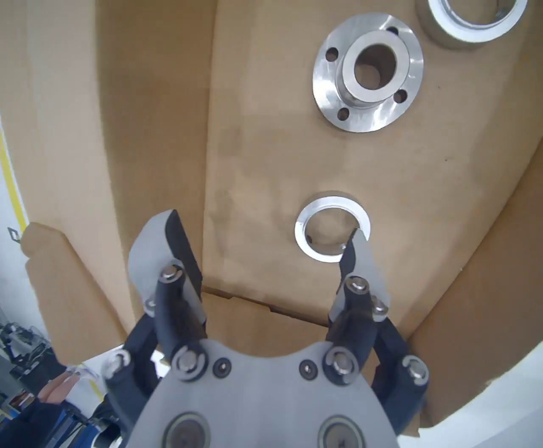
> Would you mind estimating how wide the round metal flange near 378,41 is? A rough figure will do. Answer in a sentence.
The round metal flange near 378,41 has a width of 6cm.
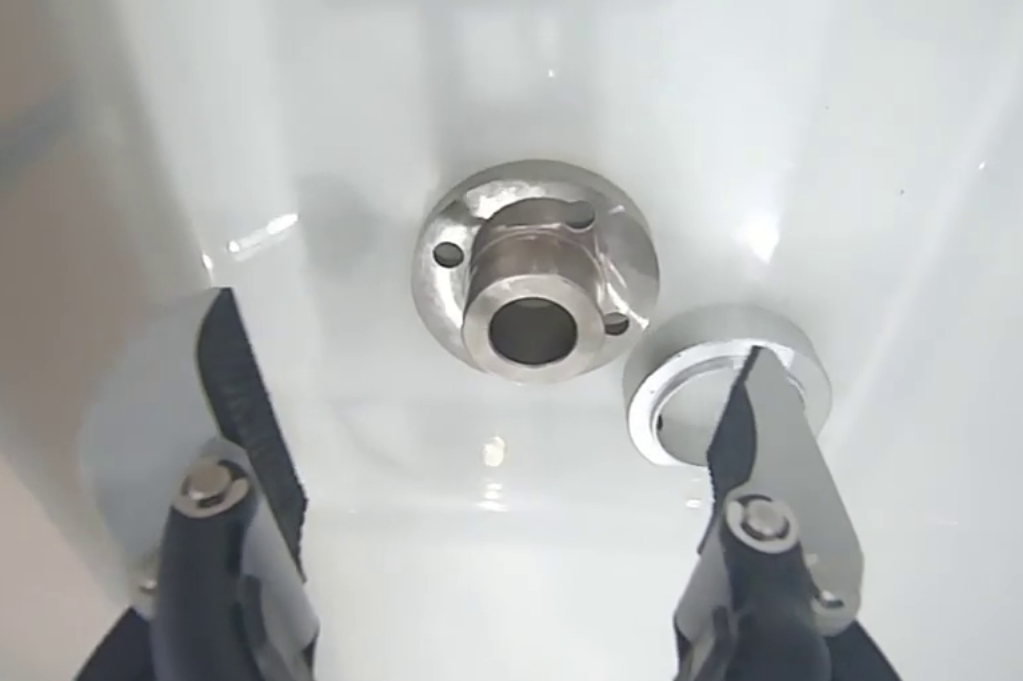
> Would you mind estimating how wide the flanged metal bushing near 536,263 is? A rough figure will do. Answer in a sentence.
The flanged metal bushing near 536,263 has a width of 5cm.
